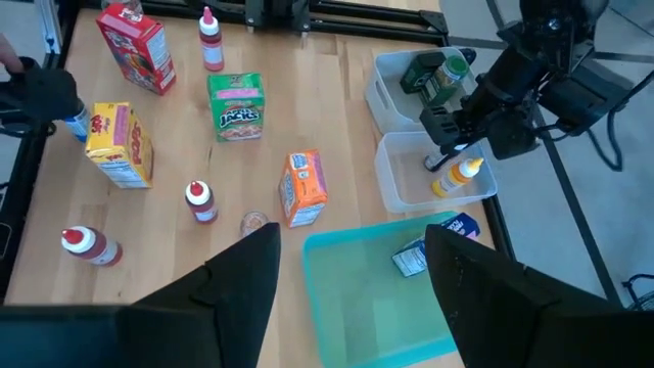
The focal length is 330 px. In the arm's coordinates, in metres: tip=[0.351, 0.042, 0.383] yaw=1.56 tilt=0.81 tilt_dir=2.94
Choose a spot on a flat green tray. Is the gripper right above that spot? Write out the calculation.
Flat green tray: at (347, 296)
Spot straight below the gripper: (278, 310)
Gap right in the picture ≈ 0.102 m
Gap up in the picture ≈ 0.020 m
Picture right, in the arm's axes = (cos(yaw), sin(yaw)) = (cos(1.56), sin(1.56)) = (0.011, 1.000)
Picture up, in the arm's axes = (-sin(yaw), cos(yaw)) = (-1.000, 0.011)
Move = gap right × picture right + gap up × picture up = 0.102 × (0.011, 1.000) + 0.020 × (-1.000, 0.011) = (-0.019, 0.102) m
Target = tip + move = (0.351, 0.042) + (-0.019, 0.102) = (0.332, 0.144) m
Length of the move = √((-0.019)² + 0.102²) = 0.104 m
Lined up (within 0.02 m)? 0.104 ≥ 0.02, so no
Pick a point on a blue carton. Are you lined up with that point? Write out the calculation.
Blue carton: at (413, 258)
Spot straight below the gripper: (278, 310)
Gap right in the picture ≈ 0.178 m
Gap up in the picture ≈ 0.066 m
Picture right, in the arm's axes = (cos(yaw), sin(yaw)) = (cos(1.56), sin(1.56)) = (0.011, 1.000)
Picture up, in the arm's axes = (-sin(yaw), cos(yaw)) = (-1.000, 0.011)
Move = gap right × picture right + gap up × picture up = 0.178 × (0.011, 1.000) + 0.066 × (-1.000, 0.011) = (-0.064, 0.179) m
Target = tip + move = (0.351, 0.042) + (-0.064, 0.179) = (0.287, 0.221) m
Length of the move = √((-0.064)² + 0.179²) = 0.190 m
Lined up (within 0.02 m)? 0.190 ≥ 0.02, so no
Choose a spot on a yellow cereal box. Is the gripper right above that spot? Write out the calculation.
Yellow cereal box: at (121, 143)
Spot straight below the gripper: (278, 310)
Gap right in the picture ≈ -0.202 m
Gap up in the picture ≈ 0.172 m
Picture right, in the arm's axes = (cos(yaw), sin(yaw)) = (cos(1.56), sin(1.56)) = (0.011, 1.000)
Picture up, in the arm's axes = (-sin(yaw), cos(yaw)) = (-1.000, 0.011)
Move = gap right × picture right + gap up × picture up = -0.202 × (0.011, 1.000) + 0.172 × (-1.000, 0.011) = (-0.174, -0.200) m
Target = tip + move = (0.351, 0.042) + (-0.174, -0.200) = (0.177, -0.158) m
Length of the move = √((-0.174)² + (-0.200)²) = 0.265 m
Lined up (within 0.02 m)? 0.265 ≥ 0.02, so no
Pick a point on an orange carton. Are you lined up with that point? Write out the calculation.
Orange carton: at (304, 188)
Spot straight below the gripper: (278, 310)
Gap right in the picture ≈ 0.016 m
Gap up in the picture ≈ 0.134 m
Picture right, in the arm's axes = (cos(yaw), sin(yaw)) = (cos(1.56), sin(1.56)) = (0.011, 1.000)
Picture up, in the arm's axes = (-sin(yaw), cos(yaw)) = (-1.000, 0.011)
Move = gap right × picture right + gap up × picture up = 0.016 × (0.011, 1.000) + 0.134 × (-1.000, 0.011) = (-0.134, 0.017) m
Target = tip + move = (0.351, 0.042) + (-0.134, 0.017) = (0.217, 0.059) m
Length of the move = √((-0.134)² + 0.017²) = 0.135 m
Lined up (within 0.02 m)? 0.135 ≥ 0.02, so no
